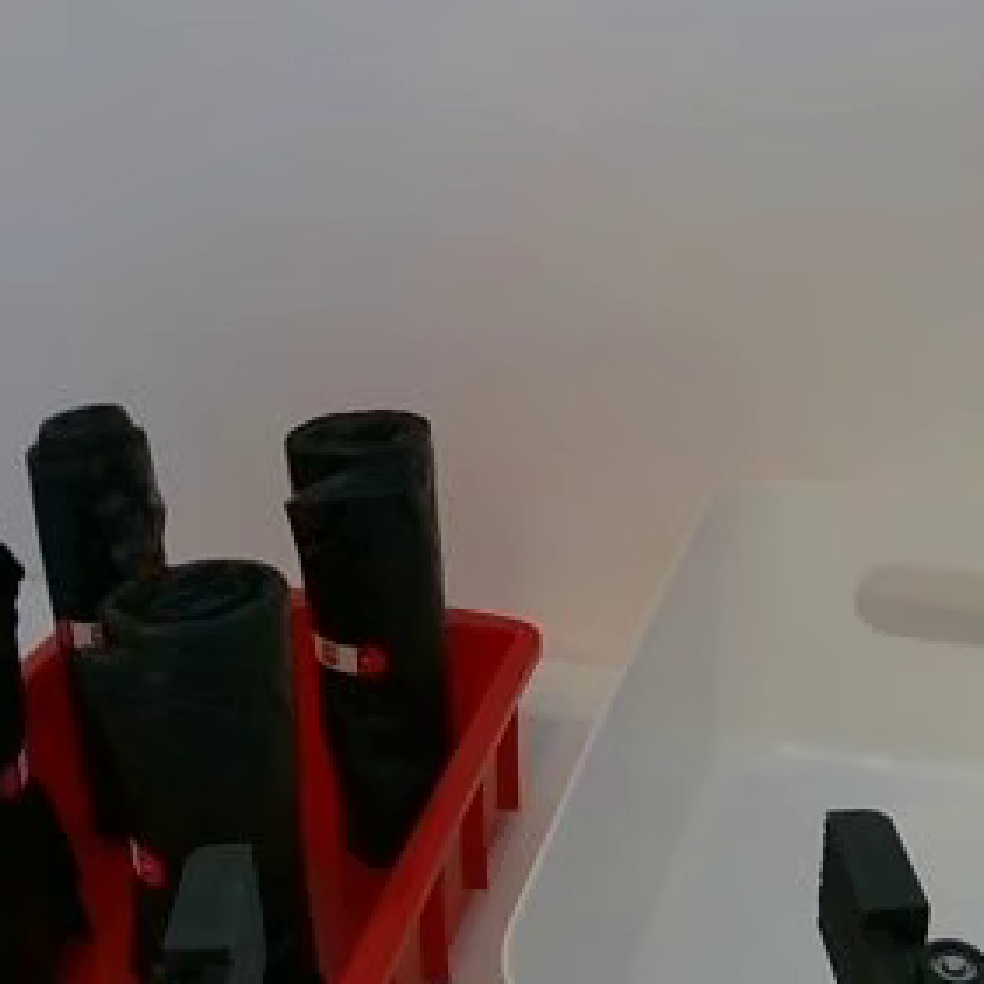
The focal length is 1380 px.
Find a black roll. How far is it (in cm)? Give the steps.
Location: (362, 467)
Endpoints: (316, 643), (442, 633)
Size in the image = √((442 - 316)² + (643 - 633)²) = 126 px
Actual size ≈ 4.1 cm
Distance from the camera = focal length × actual size / size in the image = 1380 × 4.1 / 126 = 44.9 cm
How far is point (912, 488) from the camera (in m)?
0.548
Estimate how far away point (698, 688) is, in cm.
50.3
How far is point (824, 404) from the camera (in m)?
0.546
